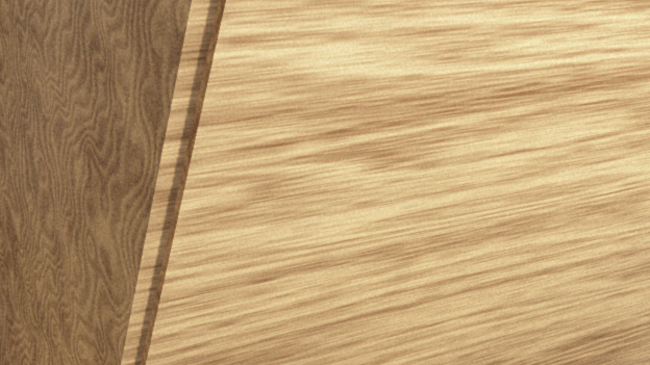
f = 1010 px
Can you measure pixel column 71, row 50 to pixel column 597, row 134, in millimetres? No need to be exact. It comes to 192 millimeters.
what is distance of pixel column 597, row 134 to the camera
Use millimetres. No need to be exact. That's 376 millimeters.
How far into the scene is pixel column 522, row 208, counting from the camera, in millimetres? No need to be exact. Approximately 390 millimeters.
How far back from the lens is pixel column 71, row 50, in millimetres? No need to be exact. 346 millimeters.
